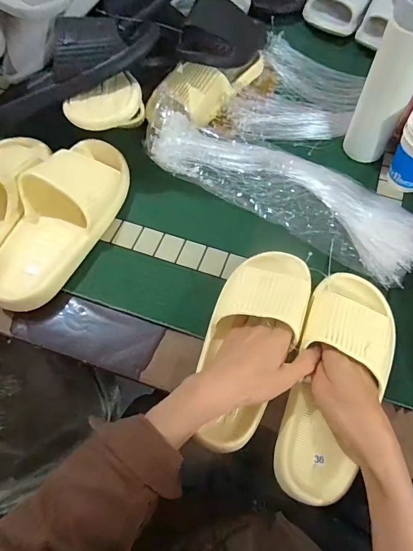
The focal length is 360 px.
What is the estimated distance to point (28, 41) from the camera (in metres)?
0.59

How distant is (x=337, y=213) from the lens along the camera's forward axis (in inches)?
19.63

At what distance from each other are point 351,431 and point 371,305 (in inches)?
6.43

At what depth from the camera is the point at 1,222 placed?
486mm

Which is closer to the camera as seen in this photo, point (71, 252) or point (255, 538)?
point (255, 538)

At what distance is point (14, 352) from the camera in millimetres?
665

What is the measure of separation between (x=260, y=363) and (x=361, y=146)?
386 mm

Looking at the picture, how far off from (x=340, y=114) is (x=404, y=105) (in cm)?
14.0

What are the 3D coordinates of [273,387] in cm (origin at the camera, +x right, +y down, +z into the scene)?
(6.6, 11.0, 34.5)

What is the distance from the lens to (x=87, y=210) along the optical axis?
0.47m

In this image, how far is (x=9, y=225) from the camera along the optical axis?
0.49 meters

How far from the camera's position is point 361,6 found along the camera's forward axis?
0.71m

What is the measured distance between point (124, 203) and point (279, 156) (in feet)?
0.77

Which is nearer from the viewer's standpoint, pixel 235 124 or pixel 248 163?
pixel 248 163

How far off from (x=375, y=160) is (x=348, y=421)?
420 millimetres

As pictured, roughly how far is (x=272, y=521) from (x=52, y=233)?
1.437ft

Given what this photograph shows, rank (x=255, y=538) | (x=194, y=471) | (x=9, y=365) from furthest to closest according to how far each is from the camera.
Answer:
(x=9, y=365), (x=194, y=471), (x=255, y=538)

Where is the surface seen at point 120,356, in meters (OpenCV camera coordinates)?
(-0.099, 0.095, 0.425)

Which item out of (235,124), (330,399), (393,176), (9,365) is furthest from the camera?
(9,365)

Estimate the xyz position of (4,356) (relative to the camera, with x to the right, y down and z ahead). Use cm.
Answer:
(-35.2, 14.3, 65.5)

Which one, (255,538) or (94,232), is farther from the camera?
(94,232)

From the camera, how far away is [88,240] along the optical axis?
1.580 feet

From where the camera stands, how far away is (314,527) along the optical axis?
1.403 feet
